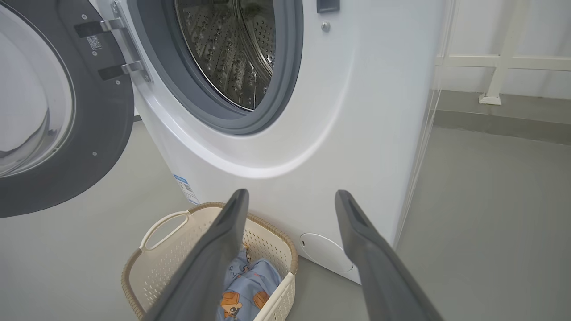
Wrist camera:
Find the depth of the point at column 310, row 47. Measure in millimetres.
Its depth is about 233 mm.
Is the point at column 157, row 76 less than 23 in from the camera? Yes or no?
yes
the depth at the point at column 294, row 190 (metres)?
0.356 m from the camera.
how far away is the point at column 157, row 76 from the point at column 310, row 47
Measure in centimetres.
Around 34.2 cm.
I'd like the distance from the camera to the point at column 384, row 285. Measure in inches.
About 2.5 in from the camera.
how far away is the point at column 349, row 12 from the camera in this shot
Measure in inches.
Roughly 7.5 in from the viewpoint.
